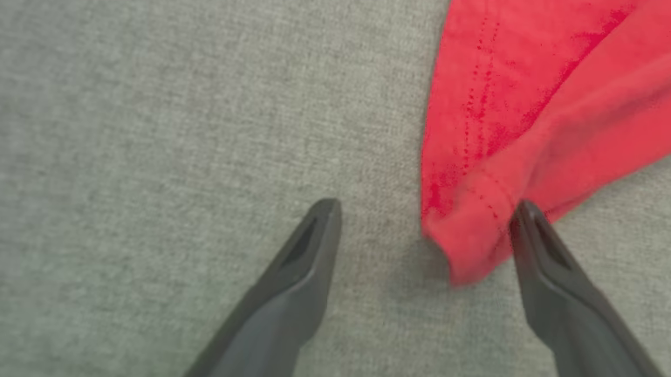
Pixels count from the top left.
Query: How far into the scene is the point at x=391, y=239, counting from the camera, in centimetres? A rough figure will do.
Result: Depth: 10cm.
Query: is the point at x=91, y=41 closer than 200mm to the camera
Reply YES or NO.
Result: YES
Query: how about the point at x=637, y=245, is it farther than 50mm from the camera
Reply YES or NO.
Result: YES
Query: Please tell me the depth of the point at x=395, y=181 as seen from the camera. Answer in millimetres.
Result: It's about 108mm away.
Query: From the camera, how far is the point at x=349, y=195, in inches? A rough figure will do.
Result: About 4in from the camera.
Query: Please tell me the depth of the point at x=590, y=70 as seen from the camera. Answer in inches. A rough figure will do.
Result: Roughly 5in from the viewpoint.
